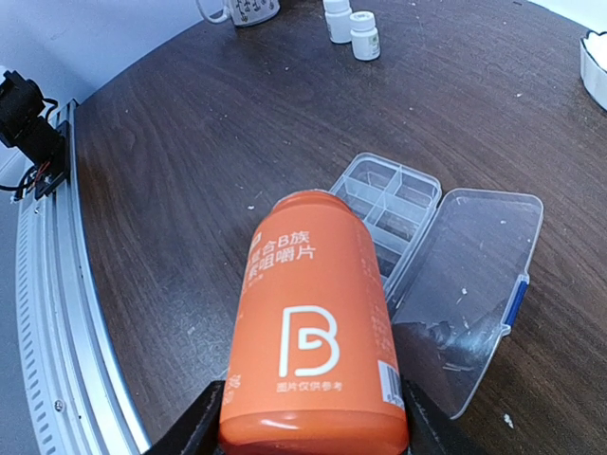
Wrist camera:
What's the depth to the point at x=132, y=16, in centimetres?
about 49.5 centimetres

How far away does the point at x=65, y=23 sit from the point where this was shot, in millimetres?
about 417 millimetres

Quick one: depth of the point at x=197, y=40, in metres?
about 0.478 metres

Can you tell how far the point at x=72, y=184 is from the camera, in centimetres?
about 33.8 centimetres

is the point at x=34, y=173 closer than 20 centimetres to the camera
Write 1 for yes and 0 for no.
0

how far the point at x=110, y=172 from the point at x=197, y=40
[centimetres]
about 30.5 centimetres

